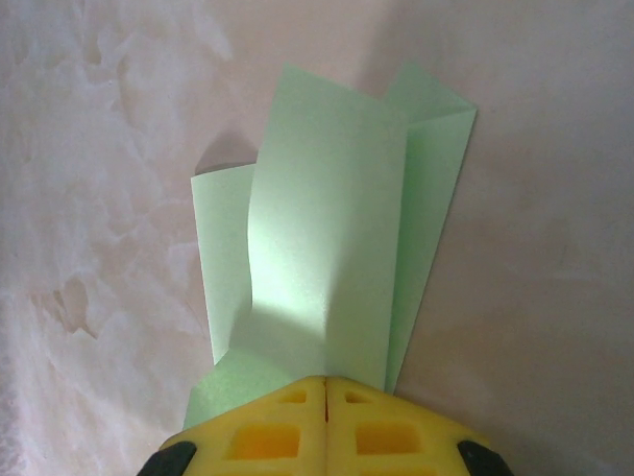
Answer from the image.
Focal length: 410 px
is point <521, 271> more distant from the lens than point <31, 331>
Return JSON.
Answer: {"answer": false}
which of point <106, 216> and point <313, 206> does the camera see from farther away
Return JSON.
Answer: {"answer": "point <106, 216>"}
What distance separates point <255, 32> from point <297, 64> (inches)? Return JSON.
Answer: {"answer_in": 0.6}
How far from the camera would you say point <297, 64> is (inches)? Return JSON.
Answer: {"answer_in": 3.5}
